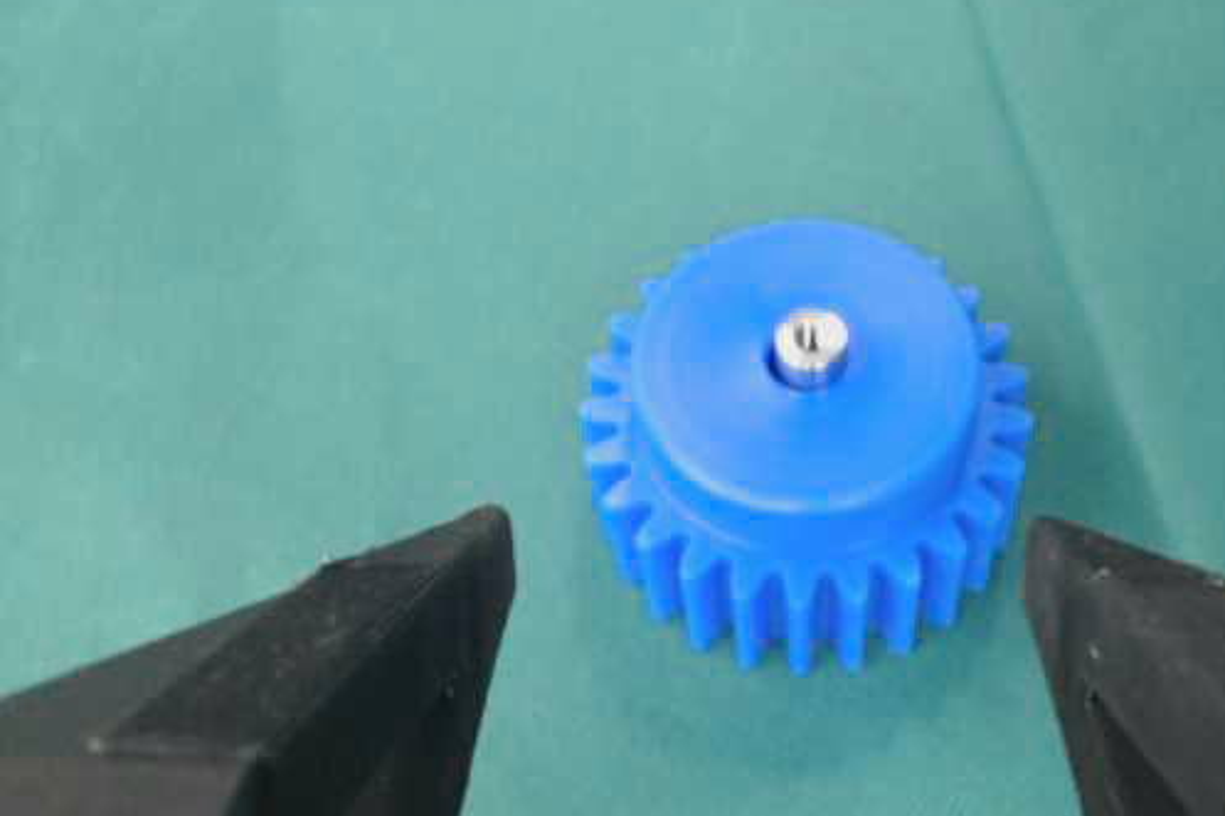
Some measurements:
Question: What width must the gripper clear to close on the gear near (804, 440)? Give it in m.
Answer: 0.078 m, roughly.

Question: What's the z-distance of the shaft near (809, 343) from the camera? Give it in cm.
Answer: Looks like 26.7 cm.

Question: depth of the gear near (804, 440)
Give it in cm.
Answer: Roughly 25.9 cm.

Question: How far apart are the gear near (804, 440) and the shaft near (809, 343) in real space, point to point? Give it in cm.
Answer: Somewhere around 1.8 cm.

